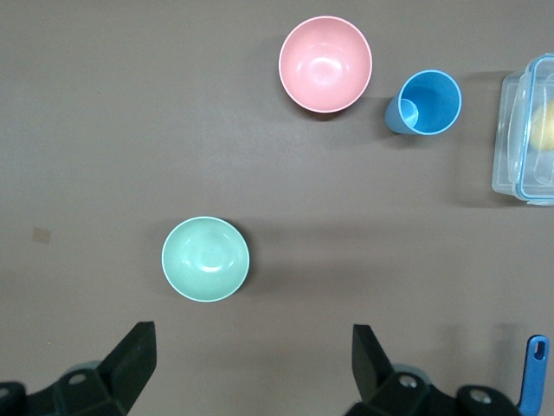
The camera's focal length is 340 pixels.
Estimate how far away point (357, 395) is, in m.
0.594
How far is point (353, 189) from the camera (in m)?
0.554
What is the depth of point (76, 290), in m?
0.578
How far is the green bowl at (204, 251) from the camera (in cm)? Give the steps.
Real span ≈ 13.6 cm
Opposite edges: (162, 259), (248, 259)
Span in pixels = 248 - 162 = 86 px
Depth = focal length · real span / span in pixels = 340 · 13.6 / 86 = 53.8 cm
